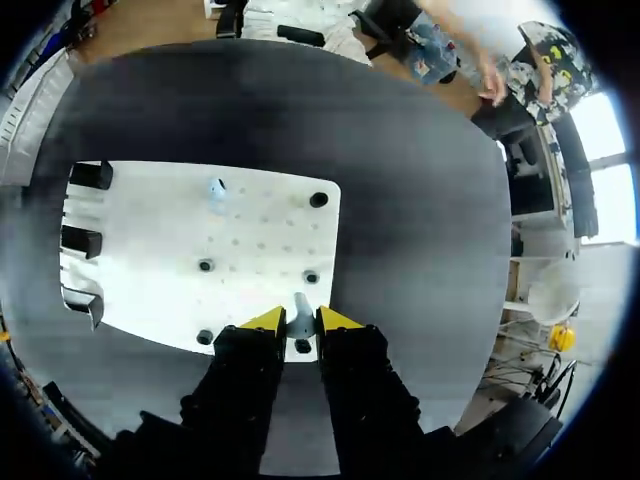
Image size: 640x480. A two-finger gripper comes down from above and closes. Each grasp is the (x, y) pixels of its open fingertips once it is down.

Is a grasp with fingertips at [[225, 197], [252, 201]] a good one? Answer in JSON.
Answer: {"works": false, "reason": "misses"}

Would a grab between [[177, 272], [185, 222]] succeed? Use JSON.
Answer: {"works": false, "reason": "misses"}

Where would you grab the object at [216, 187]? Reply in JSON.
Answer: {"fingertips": [[201, 189], [237, 190]]}

